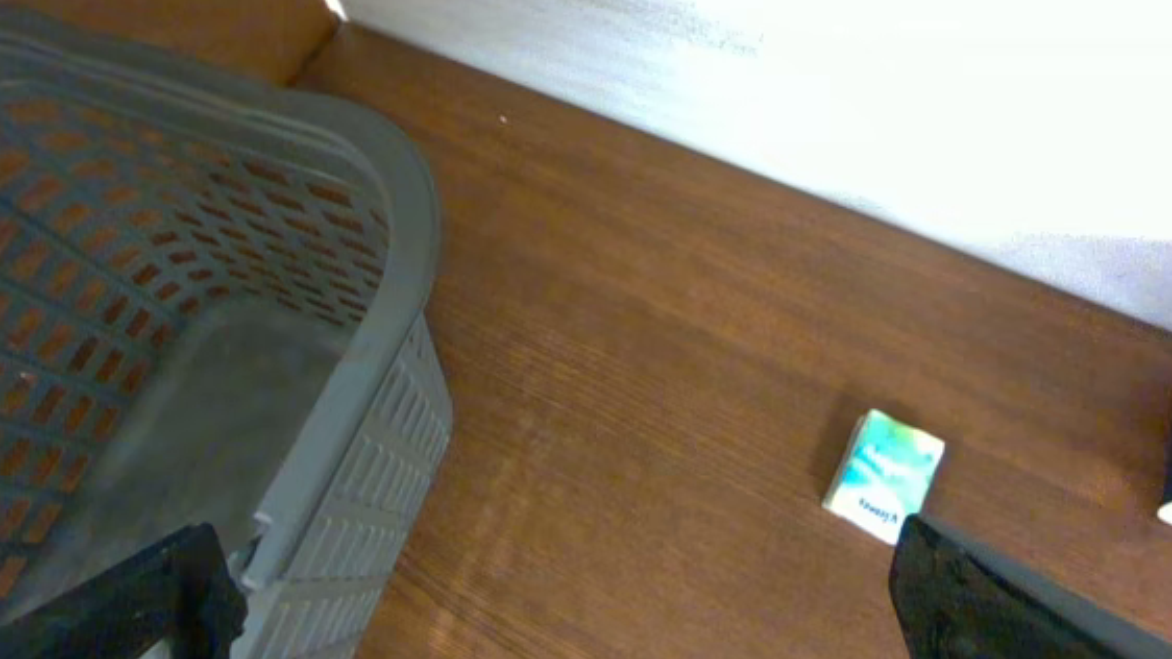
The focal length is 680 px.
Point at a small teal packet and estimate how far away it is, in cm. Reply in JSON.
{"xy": [893, 453], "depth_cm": 45.9}
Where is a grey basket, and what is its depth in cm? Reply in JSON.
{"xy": [167, 215], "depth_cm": 43.0}
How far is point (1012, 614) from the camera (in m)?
0.069
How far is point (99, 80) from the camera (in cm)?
30.0
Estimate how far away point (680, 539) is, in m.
0.473
